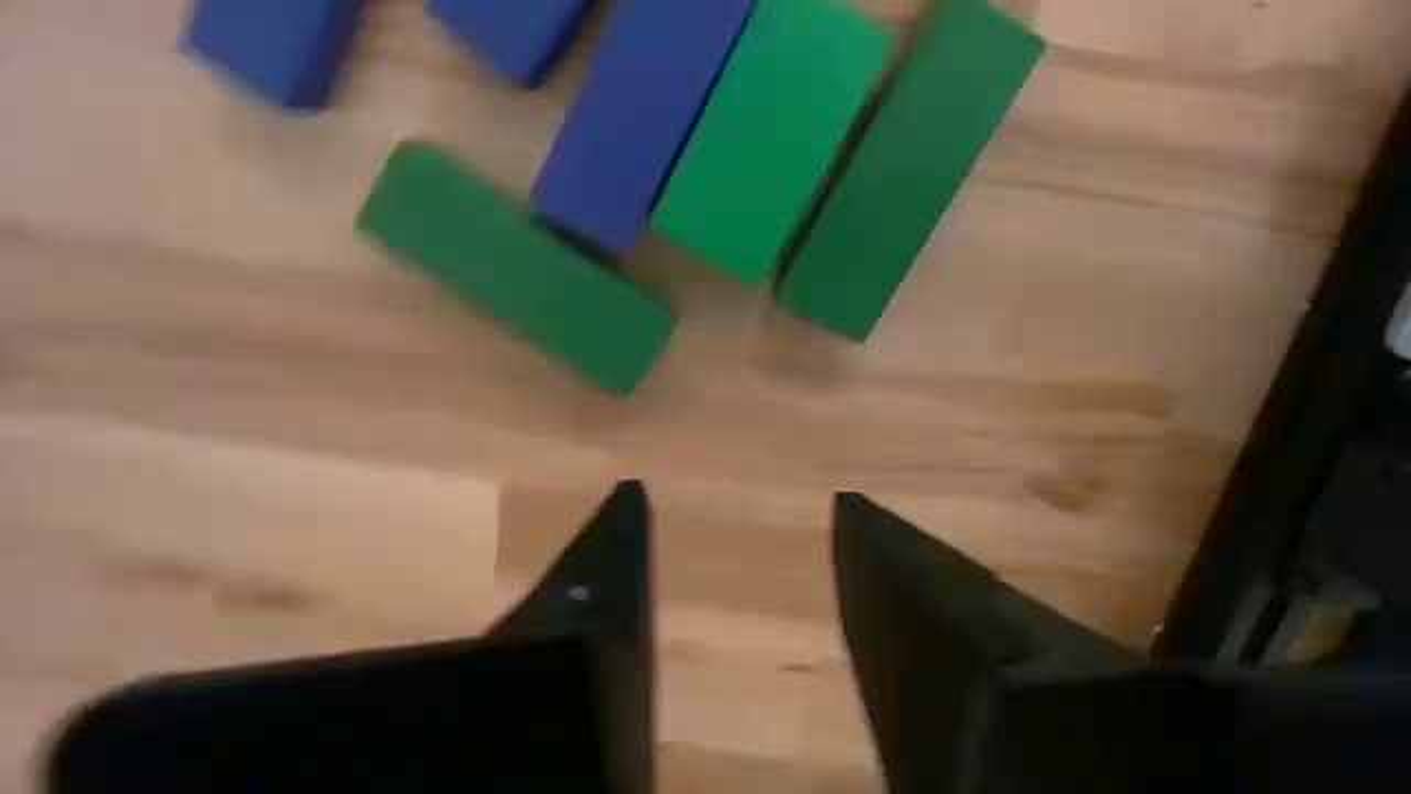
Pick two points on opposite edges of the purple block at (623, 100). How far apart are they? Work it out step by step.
Actual size ≈ 2.5 cm
Opposite edges: (585, 81), (690, 133)
Size in the image = √((690 - 585)² + (133 - 81)²) = 117 px
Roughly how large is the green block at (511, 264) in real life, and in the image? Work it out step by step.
Actual size ≈ 7.5 cm
Opposite edges: (381, 176), (653, 360)
Size in the image = √((653 - 381)² + (360 - 176)²) = 328 px
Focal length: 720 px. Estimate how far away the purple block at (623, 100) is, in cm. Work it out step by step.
Distance from the camera = focal length × actual size / size in the image = 720 × 2.5 / 117 = 15.4 cm
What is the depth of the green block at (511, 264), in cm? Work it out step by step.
Distance from the camera = focal length × actual size / size in the image = 720 × 7.5 / 328 = 16.5 cm
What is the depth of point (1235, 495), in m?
0.202
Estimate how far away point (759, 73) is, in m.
0.152
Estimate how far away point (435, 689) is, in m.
0.041
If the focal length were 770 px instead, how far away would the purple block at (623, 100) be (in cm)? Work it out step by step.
Distance from the camera = focal length × actual size / size in the image = 770 × 2.5 / 117 = 16.5 cm
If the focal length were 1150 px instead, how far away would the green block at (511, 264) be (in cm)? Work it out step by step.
Distance from the camera = focal length × actual size / size in the image = 1150 × 7.5 / 328 = 26.3 cm
